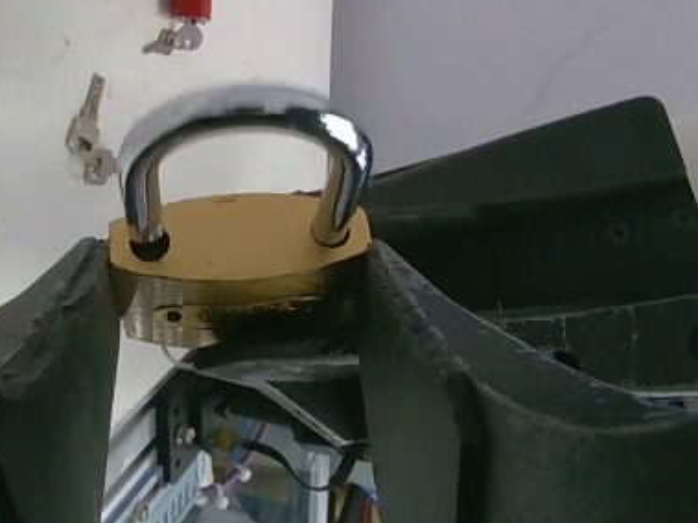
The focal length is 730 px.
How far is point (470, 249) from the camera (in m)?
0.185
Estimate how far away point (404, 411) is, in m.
0.092
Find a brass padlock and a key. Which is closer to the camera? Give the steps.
Brass padlock: pixel (201, 267), depth ≈ 13.0 cm
Key: pixel (83, 129), depth ≈ 34.0 cm
Compare the depths: 13.0 < 34.0
Closer: brass padlock
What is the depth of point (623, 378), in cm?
15.8
